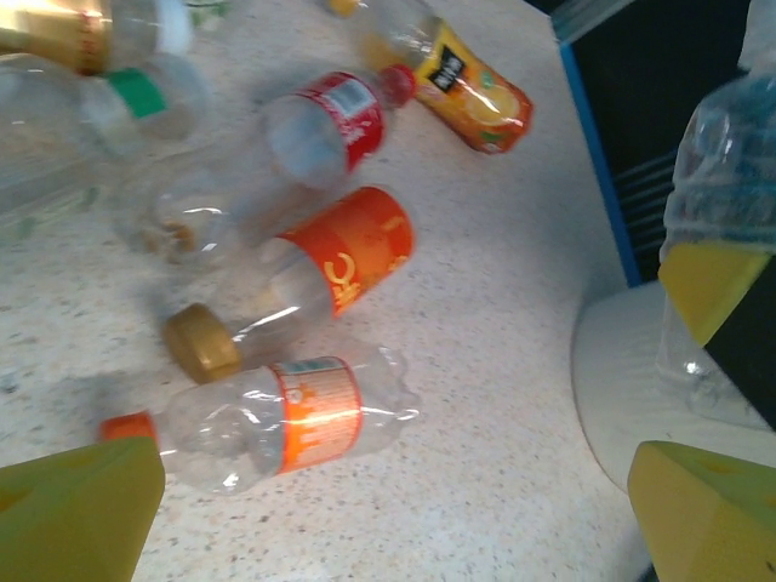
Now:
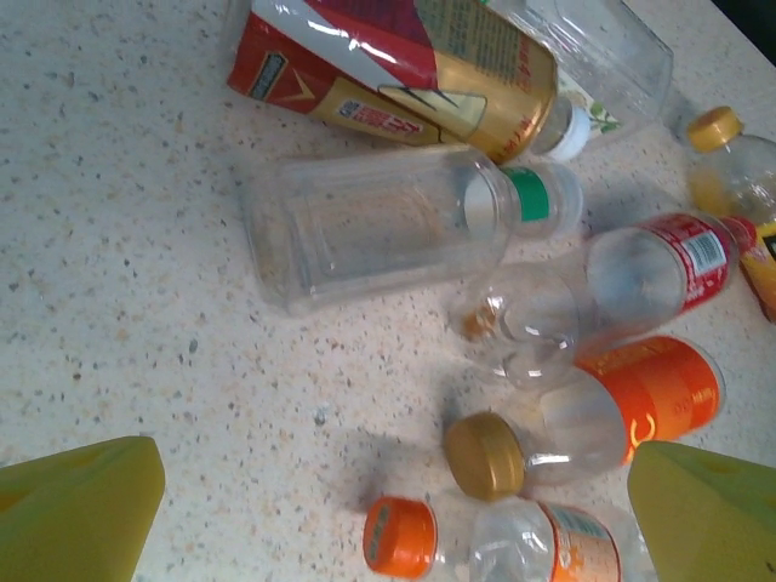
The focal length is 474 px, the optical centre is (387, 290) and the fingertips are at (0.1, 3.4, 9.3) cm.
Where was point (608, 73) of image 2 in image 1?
out of view
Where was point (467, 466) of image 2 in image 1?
[190, 362]
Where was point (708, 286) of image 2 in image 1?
[366, 126]
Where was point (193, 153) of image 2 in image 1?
out of view
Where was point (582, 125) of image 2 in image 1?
[178, 11]
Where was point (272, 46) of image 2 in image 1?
out of view
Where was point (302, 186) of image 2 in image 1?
out of view
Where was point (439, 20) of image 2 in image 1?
out of view
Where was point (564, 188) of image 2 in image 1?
[179, 78]
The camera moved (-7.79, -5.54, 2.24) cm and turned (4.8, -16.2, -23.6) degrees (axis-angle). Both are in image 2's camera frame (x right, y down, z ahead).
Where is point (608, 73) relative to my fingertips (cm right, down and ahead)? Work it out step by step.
Match in image 1: out of view, so can't triangulate
Depth by eye ≈ 25.1 cm
Right of the camera = (x - centre x) · depth / focal length = (608 - 387) · 25.1 / 474 = 11.7 cm
Down from the camera = (y - centre y) · depth / focal length = (73 - 290) · 25.1 / 474 = -11.5 cm
From the fingertips = (right, down, depth) - fingertips = (11.7, -11.5, 25.1) - (0.1, 3.4, 9.3) = (11.6, -14.9, 15.8) cm
If I closed now, would that point be between the fingertips? no
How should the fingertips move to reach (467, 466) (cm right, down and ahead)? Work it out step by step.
Match in image 1: (190, 362)
Lens distortion: small
Corrected for the turn = (190, 362) rotated by (-4.8, 16.2, 23.6) degrees = (311, 342)
Shift in x = 311 - 467 = -156 px
Pixels from centre = 311 - 387 = -76 px
Depth = (focal length · move right - pixels from centre · move ahead) / shift = (474 · (-7.79) - (-76) · 2.24) / (-156) = (-3692.46 - (-170.24)) / (-156) = -3522.22 / (-156) = 22.6 cm
Right of the camera = (x - centre x) · depth / focal length = (467 - 387) · 22.6 / 474 = 3.8 cm
Down from the camera = (y - centre y) · depth / focal length = (466 - 290) · 22.6 / 474 = 8.4 cm
From the fingertips = (right, down, depth) - fingertips = (3.8, 8.4, 22.6) - (0.1, 3.4, 9.3) = (3.7, 5.0, 13.3) cm
If I closed now, would that point be between the fingertips? no
